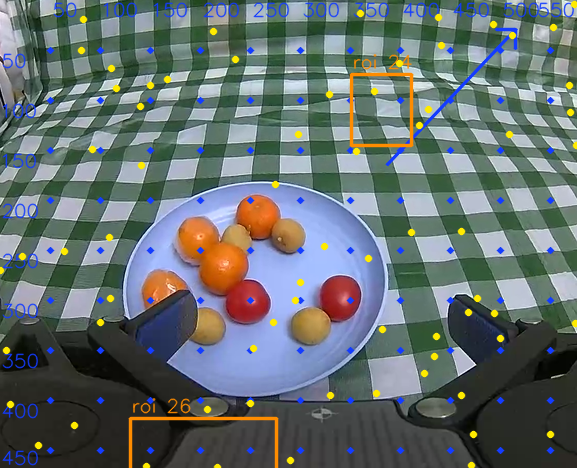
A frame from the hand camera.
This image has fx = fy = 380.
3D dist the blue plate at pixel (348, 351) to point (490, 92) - 45.4 cm
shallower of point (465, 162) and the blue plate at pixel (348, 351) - the blue plate at pixel (348, 351)
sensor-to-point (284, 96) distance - 49.4 cm
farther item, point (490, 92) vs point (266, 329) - point (490, 92)
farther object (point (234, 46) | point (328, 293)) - point (234, 46)
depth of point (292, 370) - 24.5 cm
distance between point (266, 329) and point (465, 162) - 28.8 cm
